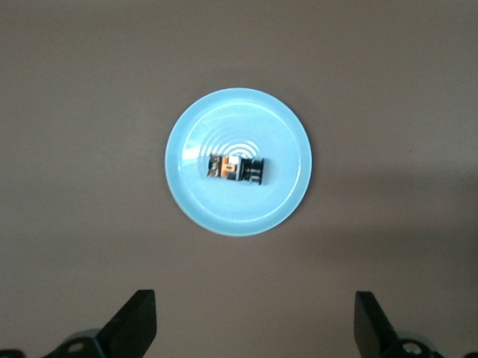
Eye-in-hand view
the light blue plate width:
18.8 centimeters
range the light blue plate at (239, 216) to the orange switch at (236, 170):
6.8 centimeters
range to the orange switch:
40.7 centimeters
